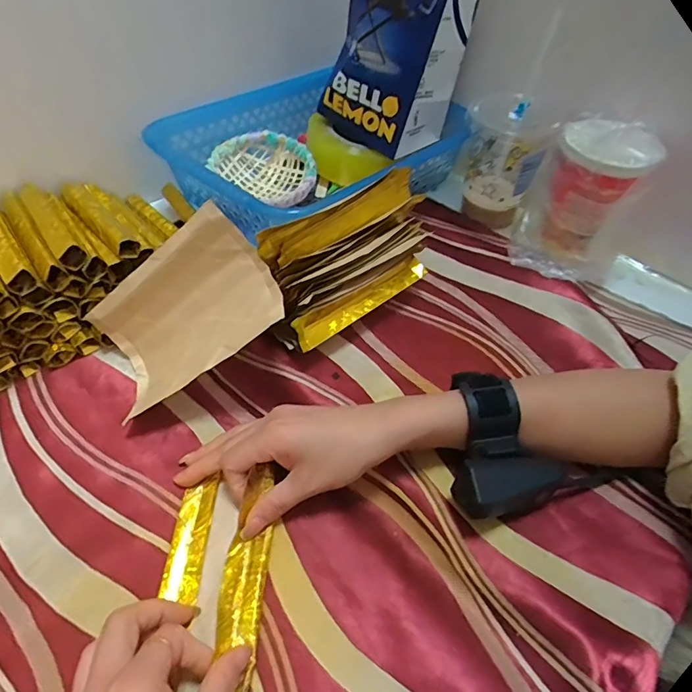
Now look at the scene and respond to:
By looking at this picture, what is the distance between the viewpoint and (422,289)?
466mm

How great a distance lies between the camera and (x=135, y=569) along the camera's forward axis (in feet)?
0.993

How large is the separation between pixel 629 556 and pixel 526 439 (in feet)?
0.311

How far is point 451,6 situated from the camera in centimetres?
46.3

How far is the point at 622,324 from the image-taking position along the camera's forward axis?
1.462 ft

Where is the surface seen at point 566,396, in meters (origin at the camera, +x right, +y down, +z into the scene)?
(0.155, 0.036, 0.327)

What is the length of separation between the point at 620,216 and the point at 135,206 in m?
0.500

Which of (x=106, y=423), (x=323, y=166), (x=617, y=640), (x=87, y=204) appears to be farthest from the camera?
(x=323, y=166)

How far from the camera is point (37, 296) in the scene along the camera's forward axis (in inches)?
14.55

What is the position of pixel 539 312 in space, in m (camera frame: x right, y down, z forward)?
(0.187, -0.033, 0.453)

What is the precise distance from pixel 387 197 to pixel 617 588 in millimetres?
351

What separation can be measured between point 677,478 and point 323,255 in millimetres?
299

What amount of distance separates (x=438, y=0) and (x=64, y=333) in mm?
441

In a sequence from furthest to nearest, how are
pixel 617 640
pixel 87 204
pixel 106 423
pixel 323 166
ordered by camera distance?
1. pixel 323 166
2. pixel 87 204
3. pixel 106 423
4. pixel 617 640

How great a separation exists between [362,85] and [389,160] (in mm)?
81

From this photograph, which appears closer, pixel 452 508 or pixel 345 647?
pixel 345 647

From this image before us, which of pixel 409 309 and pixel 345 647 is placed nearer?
pixel 345 647

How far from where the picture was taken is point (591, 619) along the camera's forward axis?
0.282 m

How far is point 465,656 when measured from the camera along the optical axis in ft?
0.912

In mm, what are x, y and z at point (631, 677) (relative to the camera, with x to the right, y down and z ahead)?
(168, 195, 274)

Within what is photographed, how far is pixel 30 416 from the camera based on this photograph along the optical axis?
1.214 feet

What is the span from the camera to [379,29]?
45.5cm

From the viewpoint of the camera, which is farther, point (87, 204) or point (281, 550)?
point (87, 204)
